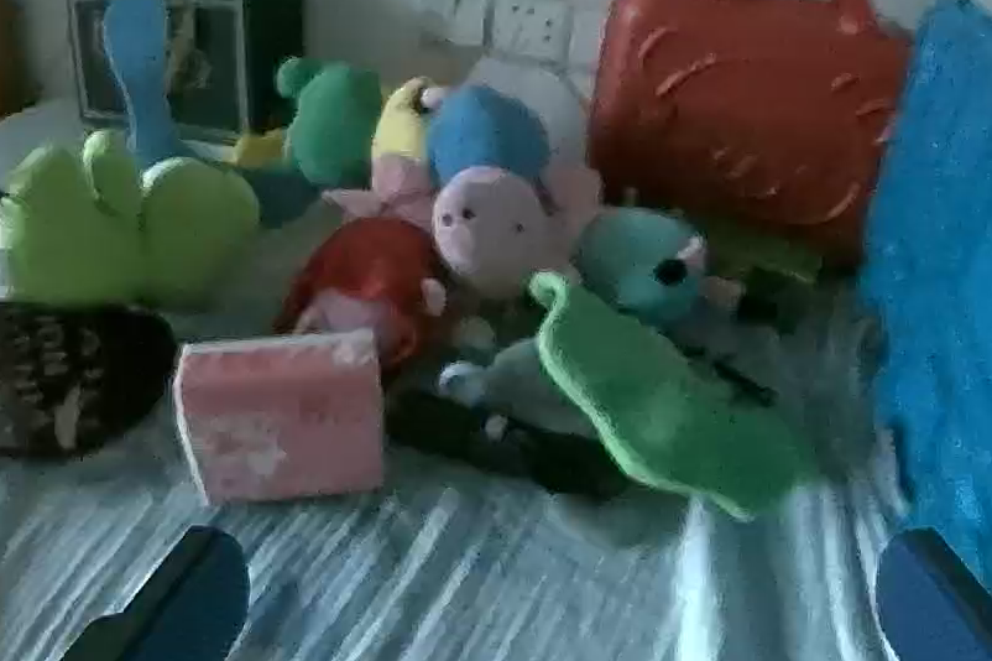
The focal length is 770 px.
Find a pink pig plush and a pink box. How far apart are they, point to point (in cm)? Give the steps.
Pink pig plush: pixel (500, 227), depth ≈ 49.8 cm
Pink box: pixel (286, 416), depth ≈ 38.9 cm
Offset across the image ≈ 15.4 cm
Depth offset = 49.8 − 38.9 = 10.9 cm
Total distance = √(offset across the image² + depth offset²) = √(15.4² + 10.9²) = 18.9 cm
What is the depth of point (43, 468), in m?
0.386
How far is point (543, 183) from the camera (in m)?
0.548
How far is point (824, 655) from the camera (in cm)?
35.5
